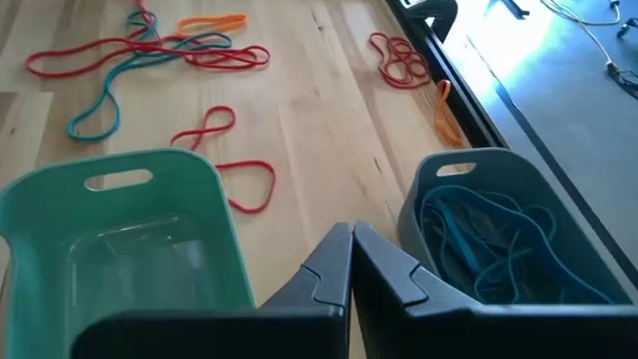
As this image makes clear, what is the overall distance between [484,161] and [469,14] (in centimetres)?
268.1

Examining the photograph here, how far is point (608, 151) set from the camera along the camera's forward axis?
1820 mm

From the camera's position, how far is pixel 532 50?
7.561 ft

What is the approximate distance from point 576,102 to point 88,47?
2.511m

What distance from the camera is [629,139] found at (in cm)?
191.9

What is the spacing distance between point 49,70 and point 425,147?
332 millimetres

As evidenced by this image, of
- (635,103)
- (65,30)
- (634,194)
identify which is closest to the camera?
(65,30)

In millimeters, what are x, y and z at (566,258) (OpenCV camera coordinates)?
(162, 52, 220)

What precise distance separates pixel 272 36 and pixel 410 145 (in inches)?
7.54

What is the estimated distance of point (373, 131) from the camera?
317 mm

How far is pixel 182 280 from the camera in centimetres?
20.7

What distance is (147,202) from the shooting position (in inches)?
8.33

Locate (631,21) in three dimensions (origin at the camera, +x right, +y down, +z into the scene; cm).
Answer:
(253.6, -128.4, 272.5)

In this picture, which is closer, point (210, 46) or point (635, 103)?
point (210, 46)

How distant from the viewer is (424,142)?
1.056 ft

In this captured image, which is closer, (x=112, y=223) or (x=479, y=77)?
(x=112, y=223)

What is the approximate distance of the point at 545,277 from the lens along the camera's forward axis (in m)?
0.218
